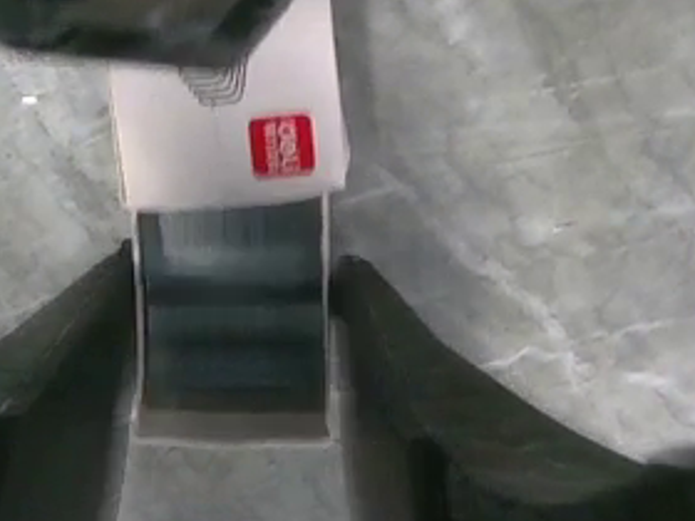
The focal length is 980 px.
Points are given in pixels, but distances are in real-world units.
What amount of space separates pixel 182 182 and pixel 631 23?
0.228 ft

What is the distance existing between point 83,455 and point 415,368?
40 mm

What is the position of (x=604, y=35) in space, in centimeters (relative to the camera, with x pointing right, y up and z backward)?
(3.8, 3.3, -14.4)

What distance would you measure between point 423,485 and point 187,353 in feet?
0.282

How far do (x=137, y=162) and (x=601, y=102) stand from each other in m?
0.069

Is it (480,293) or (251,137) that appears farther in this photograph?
(480,293)

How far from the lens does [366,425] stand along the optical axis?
0.107 metres

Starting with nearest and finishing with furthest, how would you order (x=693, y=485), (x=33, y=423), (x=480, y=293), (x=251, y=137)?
1. (x=693, y=485)
2. (x=33, y=423)
3. (x=251, y=137)
4. (x=480, y=293)

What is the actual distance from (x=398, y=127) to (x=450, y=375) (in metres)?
0.057

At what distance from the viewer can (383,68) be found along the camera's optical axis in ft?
0.473

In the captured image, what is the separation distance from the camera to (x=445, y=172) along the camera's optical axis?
14.9cm

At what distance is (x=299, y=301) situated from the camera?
14.7 centimetres

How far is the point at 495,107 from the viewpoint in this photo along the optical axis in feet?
0.481

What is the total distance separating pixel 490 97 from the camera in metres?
0.146

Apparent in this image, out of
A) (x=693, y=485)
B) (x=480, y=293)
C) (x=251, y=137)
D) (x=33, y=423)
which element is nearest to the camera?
(x=693, y=485)

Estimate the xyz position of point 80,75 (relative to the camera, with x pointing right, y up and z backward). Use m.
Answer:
(-0.040, 0.028, -0.143)

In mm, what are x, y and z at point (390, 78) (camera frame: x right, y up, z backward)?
(6, 27, -145)

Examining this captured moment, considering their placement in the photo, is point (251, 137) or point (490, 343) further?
point (490, 343)

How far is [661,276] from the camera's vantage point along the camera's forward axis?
0.511 feet

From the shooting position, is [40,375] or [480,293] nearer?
[40,375]

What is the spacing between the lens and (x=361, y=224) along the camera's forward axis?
0.151m

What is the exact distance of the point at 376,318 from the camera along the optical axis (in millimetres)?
117
